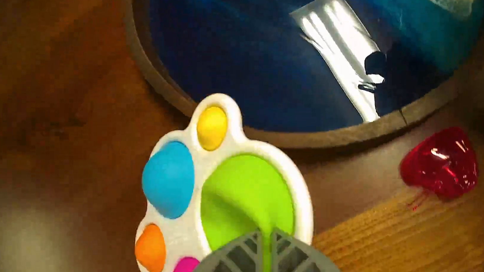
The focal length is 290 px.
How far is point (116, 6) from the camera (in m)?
0.376
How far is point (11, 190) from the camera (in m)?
0.378
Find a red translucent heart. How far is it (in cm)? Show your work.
Location: (441, 164)
Opposite edges: (407, 184), (473, 151)
Size in pixels = sqrt((473 - 407)^2 + (184 - 151)^2) = 74 px
Physical size ≈ 6.6 cm
Distance = focal length * physical size / size in pixels = 290 * 6.6 / 74 = 25.9 cm
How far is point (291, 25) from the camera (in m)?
0.304
